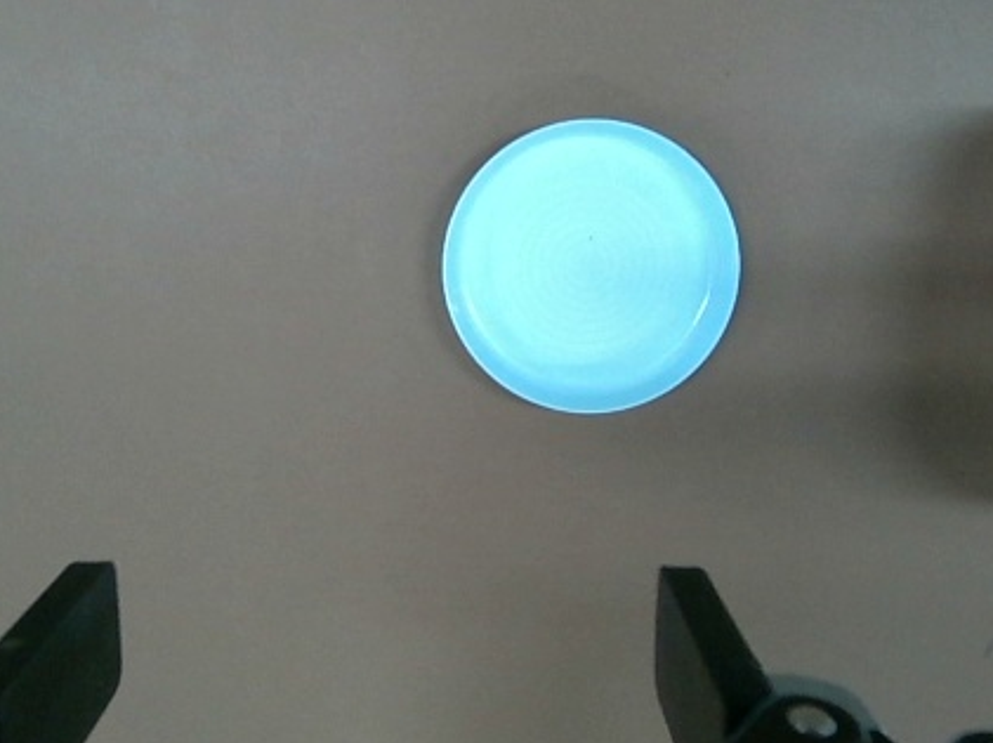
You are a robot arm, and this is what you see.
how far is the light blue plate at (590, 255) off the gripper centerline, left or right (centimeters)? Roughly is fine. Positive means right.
+10

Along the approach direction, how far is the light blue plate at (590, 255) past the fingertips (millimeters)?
430

